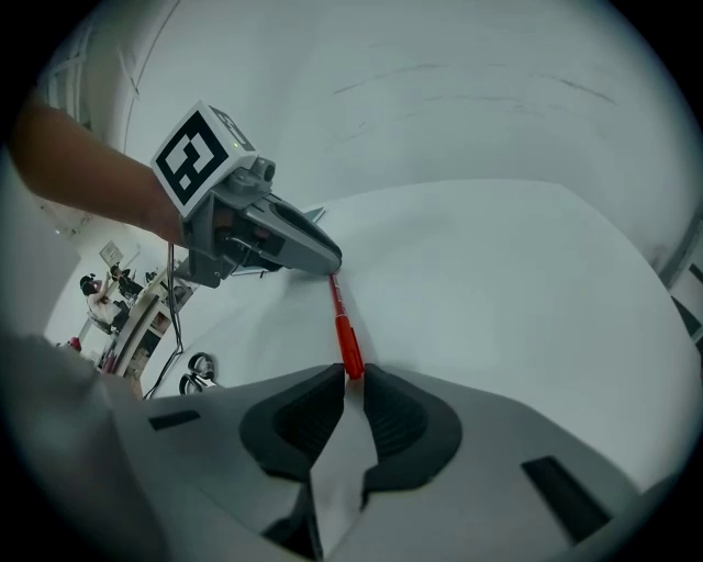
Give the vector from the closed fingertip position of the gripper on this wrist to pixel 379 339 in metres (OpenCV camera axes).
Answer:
(0.027, -0.007, 0.021)

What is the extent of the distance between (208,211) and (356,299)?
5.99 inches

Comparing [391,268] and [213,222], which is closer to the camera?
[213,222]

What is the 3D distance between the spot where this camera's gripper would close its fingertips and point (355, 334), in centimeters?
3.3

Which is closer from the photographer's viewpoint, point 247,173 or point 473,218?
point 247,173

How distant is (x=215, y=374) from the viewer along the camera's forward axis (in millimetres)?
144

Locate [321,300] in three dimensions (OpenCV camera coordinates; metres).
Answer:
(-0.035, 0.020, 0.177)

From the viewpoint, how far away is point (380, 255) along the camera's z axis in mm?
200

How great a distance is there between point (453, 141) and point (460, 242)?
467 mm

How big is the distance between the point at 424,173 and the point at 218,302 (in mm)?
667

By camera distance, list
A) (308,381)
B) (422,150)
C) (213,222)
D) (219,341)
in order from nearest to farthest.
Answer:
(308,381)
(213,222)
(219,341)
(422,150)

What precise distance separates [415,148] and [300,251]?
1.786ft

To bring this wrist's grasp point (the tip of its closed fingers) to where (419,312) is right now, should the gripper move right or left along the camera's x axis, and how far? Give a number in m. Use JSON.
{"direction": "right", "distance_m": 0.062}

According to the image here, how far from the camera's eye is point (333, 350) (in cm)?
13.2

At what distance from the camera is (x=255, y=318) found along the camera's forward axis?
0.617ft

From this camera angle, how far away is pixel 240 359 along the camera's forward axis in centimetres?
15.1

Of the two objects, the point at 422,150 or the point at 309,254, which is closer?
the point at 309,254

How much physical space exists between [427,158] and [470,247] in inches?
18.30

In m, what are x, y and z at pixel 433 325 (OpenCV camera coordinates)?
(0.062, 0.034, 0.121)

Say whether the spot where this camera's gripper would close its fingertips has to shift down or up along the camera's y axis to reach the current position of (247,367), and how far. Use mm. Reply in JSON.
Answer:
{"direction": "down", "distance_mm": 34}

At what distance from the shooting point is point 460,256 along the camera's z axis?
16.1 cm

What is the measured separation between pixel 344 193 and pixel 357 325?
0.61m

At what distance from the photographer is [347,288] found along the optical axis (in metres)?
0.18

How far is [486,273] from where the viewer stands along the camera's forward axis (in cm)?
13.6

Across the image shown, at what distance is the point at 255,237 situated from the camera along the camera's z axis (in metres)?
0.13

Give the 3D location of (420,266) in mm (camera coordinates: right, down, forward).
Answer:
(70, -17, 169)

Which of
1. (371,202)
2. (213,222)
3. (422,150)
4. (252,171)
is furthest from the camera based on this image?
(422,150)
